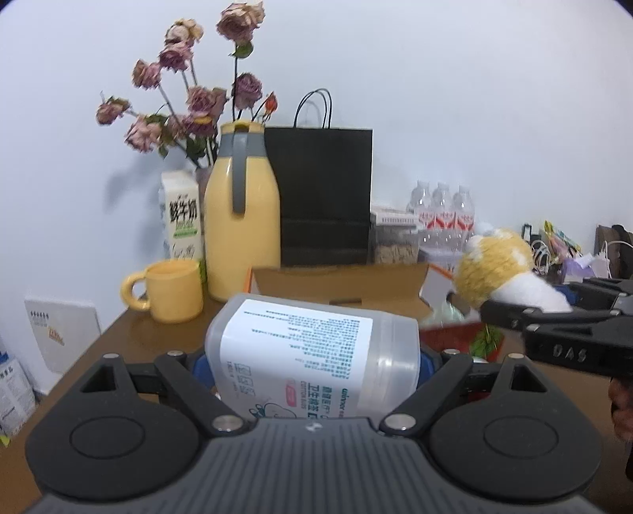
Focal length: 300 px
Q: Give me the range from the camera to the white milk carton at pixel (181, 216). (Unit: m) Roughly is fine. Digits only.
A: 0.54
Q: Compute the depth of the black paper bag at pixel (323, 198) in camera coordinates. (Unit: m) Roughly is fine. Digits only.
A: 0.61
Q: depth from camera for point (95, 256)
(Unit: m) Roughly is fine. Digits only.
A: 0.72
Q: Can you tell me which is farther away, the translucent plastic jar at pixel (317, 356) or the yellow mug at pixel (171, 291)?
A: yellow mug
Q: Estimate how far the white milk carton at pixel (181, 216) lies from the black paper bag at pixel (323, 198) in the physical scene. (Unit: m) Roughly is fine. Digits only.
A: 0.29
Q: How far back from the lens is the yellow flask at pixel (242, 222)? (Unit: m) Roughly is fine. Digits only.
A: 0.47
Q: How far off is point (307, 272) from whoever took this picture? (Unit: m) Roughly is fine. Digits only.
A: 0.49
